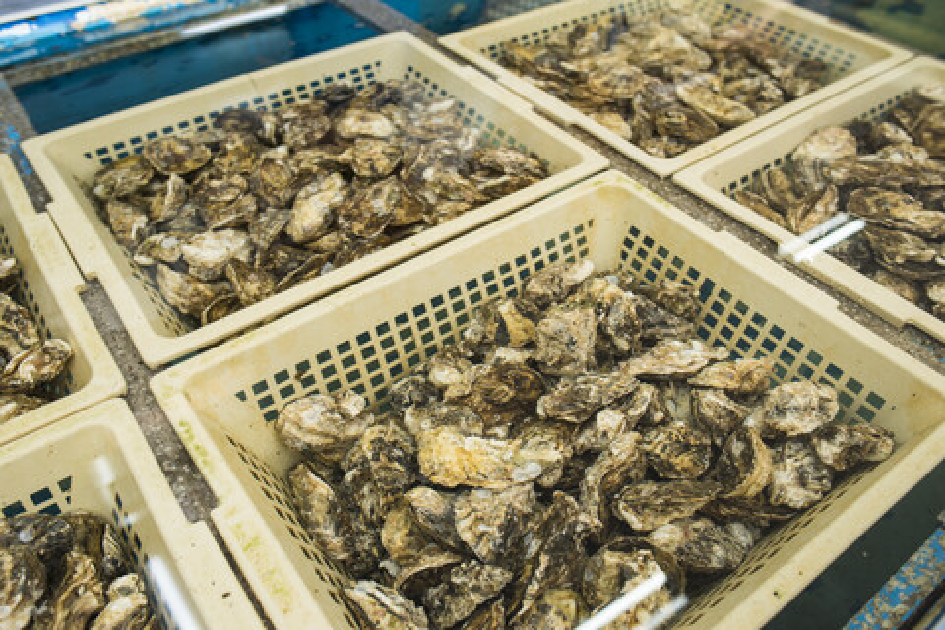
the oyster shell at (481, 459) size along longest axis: 0.12m
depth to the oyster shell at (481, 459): 0.64m
